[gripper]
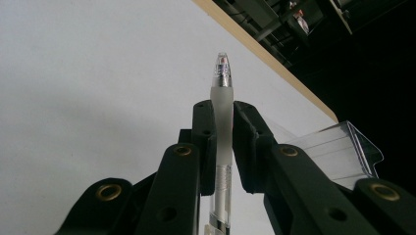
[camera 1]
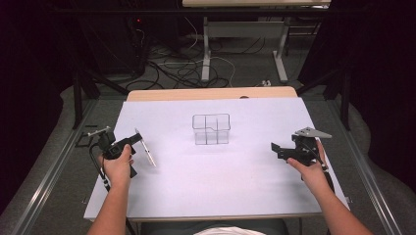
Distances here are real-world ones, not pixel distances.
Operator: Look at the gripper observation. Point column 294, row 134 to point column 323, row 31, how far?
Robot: 1957 mm
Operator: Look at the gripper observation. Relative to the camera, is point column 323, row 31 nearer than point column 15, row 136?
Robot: no
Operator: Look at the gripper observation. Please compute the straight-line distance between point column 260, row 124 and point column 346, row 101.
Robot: 1436 mm
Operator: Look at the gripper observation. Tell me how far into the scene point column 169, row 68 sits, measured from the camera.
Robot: 226 mm
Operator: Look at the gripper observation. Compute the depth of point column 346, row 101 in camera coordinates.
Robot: 1267 mm
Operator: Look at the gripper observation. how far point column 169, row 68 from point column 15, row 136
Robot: 141 mm
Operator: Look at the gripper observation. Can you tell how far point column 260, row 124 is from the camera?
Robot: 86 mm
